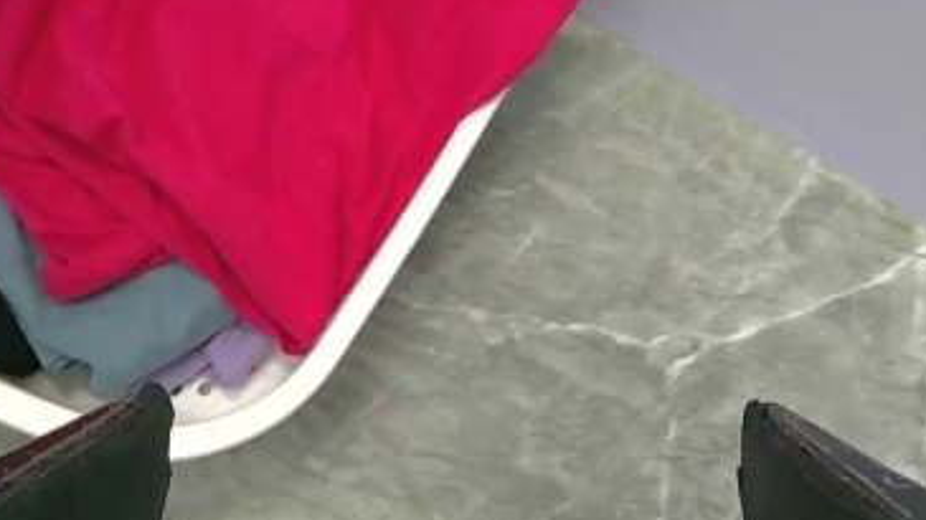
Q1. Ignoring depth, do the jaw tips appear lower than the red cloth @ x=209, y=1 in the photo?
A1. yes

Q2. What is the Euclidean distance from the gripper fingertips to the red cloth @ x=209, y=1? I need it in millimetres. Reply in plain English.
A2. roughly 302 millimeters

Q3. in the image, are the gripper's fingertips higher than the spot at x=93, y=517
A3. yes

